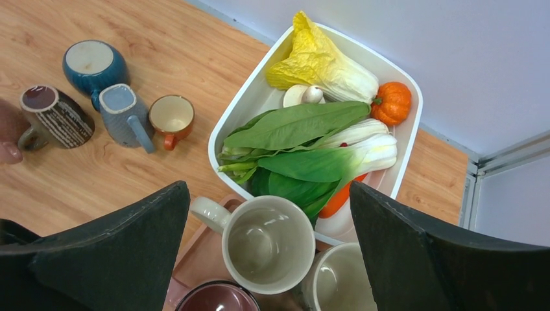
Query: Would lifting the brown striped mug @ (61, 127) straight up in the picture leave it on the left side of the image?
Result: Yes
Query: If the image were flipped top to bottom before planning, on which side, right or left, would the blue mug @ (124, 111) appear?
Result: Left
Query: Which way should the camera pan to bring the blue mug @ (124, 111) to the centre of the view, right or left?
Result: Left
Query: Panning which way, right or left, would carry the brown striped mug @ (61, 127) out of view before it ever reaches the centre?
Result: Right
